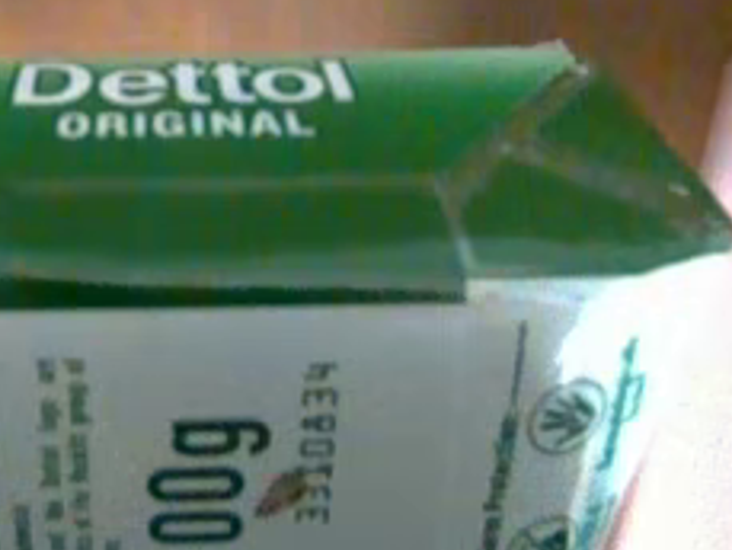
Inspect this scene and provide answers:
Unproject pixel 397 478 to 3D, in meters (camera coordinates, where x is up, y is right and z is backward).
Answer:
(-0.011, 0.001, -0.058)

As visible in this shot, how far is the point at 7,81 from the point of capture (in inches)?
2.37

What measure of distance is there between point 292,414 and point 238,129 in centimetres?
1.6

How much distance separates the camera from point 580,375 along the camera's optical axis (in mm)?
56

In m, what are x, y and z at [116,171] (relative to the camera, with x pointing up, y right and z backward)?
(0.005, -0.013, -0.054)

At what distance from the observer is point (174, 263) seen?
0.163ft

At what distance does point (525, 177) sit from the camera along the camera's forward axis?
2.28 inches

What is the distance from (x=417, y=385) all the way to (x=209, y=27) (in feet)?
0.314

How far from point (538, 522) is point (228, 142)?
0.089 feet

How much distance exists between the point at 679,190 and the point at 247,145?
0.023 m

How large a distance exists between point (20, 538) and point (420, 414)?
0.076 ft

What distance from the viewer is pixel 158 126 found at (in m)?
0.058

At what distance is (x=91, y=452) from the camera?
0.054 meters

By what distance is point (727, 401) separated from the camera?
181mm

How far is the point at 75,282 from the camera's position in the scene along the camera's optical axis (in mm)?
49

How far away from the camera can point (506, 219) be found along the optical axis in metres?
0.055

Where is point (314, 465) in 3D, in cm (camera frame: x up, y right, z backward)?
(-1.0, -0.3, -5.6)
